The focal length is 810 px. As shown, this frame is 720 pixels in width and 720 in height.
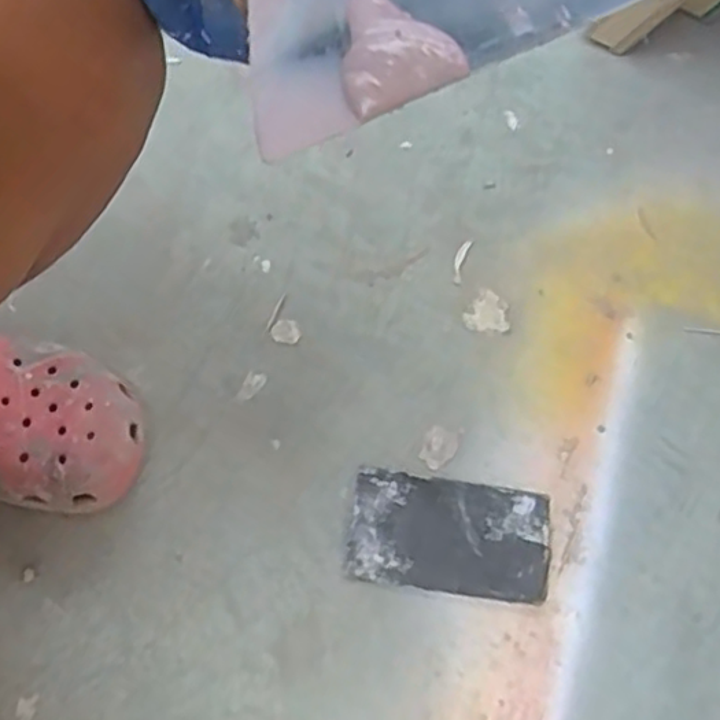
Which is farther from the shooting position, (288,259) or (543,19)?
(288,259)

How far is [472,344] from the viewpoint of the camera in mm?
647

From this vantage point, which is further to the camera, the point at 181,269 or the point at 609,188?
the point at 609,188

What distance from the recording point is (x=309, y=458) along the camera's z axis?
0.604 m

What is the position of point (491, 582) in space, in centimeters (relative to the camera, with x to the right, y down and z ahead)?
(9.0, 15.1, 59.1)

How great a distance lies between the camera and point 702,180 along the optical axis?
706 millimetres

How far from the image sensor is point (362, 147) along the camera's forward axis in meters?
0.673

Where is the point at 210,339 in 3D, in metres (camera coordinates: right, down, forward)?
(-0.116, -0.018, 0.617)

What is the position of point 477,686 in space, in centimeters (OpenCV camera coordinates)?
(7.7, 21.5, 57.5)

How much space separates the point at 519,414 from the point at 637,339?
0.383 feet

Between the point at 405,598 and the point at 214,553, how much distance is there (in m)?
0.136

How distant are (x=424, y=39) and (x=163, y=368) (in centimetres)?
49.1

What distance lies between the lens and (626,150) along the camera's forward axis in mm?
698

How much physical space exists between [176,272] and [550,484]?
0.323m

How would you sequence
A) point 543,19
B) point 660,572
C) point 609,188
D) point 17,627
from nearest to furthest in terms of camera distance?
point 543,19
point 17,627
point 660,572
point 609,188

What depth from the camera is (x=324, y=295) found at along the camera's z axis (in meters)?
0.635

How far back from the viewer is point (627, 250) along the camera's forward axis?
2.215 feet

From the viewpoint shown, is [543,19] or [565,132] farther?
[565,132]

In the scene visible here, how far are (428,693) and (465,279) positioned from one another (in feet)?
0.992

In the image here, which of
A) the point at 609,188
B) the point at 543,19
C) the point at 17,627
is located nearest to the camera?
the point at 543,19

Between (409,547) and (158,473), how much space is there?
186 millimetres

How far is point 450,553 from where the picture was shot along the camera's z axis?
1.948 feet

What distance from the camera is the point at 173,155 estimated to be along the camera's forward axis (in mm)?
629
